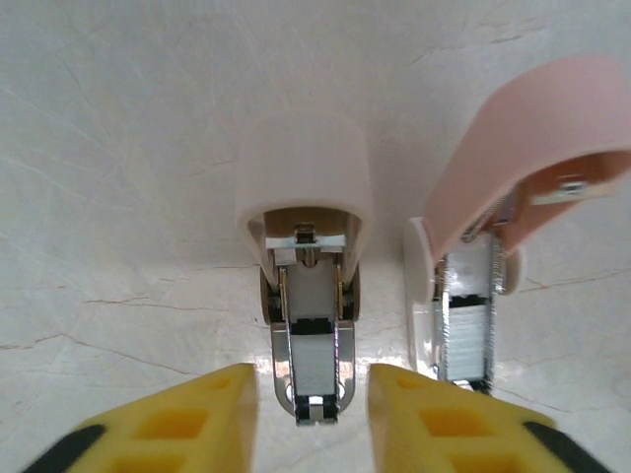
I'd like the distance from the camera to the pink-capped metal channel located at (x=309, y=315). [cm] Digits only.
11.1
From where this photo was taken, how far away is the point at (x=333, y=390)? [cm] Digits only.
11.7
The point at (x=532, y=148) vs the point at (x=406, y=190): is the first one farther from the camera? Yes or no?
no
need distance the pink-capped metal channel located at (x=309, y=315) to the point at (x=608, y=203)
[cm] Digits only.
10.4
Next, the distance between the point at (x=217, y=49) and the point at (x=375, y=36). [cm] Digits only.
4.7
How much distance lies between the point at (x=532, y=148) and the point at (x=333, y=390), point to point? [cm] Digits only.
8.9
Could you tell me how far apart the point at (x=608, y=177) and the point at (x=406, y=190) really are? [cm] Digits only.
6.5
